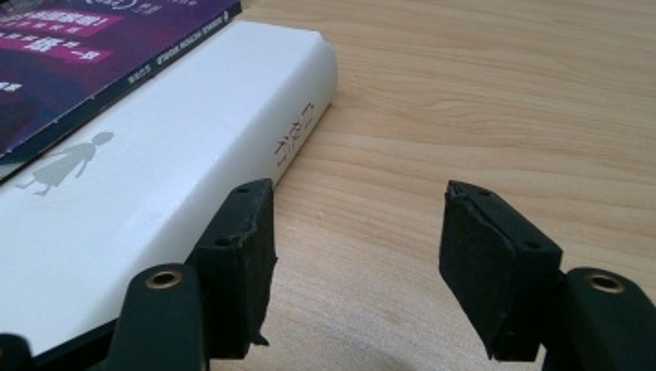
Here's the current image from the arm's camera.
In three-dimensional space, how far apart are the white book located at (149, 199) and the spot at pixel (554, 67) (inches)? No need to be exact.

10

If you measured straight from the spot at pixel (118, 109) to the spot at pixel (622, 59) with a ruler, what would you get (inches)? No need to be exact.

11

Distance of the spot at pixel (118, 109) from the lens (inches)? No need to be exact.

6

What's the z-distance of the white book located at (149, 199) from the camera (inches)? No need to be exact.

5

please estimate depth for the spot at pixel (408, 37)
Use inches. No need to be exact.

11

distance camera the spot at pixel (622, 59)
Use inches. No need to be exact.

10

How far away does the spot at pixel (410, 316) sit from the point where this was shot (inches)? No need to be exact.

5

